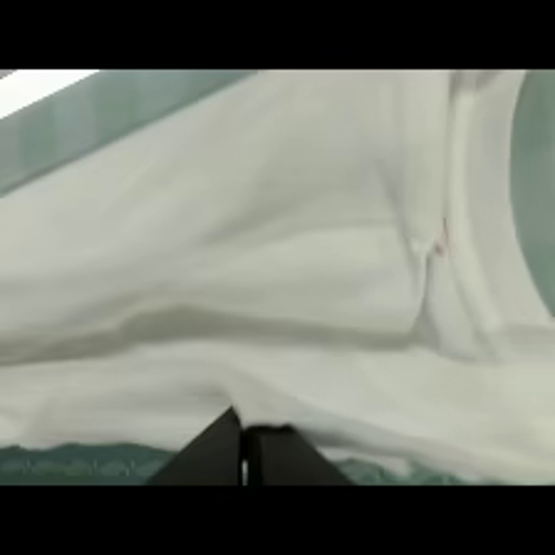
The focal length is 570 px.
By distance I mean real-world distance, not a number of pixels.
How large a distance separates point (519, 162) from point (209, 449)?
0.213m

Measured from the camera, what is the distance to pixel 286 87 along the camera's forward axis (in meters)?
0.321

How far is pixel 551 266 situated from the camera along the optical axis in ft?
0.867

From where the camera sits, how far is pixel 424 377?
0.294 m

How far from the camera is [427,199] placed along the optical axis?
0.292 meters

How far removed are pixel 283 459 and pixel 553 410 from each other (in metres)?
0.181

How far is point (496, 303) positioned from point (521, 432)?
0.062 meters

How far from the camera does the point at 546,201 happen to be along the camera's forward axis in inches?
10.42

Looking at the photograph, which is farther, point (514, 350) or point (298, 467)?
point (514, 350)

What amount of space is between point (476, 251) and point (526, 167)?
0.145 ft

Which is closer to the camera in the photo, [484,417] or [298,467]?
[298,467]

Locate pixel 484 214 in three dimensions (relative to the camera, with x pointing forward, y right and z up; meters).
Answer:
(0.278, 0.119, 0.046)

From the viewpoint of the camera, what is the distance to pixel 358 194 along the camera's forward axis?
1.015 ft

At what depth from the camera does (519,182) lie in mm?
270

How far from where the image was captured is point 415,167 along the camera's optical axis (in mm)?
294

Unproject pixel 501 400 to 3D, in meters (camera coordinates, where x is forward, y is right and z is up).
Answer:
(0.276, 0.127, -0.044)

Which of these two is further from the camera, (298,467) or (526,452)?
(526,452)

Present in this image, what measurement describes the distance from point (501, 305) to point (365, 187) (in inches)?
3.67

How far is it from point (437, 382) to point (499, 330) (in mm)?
40

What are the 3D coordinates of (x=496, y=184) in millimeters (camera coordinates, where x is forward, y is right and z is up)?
(275, 124, 60)

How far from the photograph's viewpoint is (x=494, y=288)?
0.275 meters
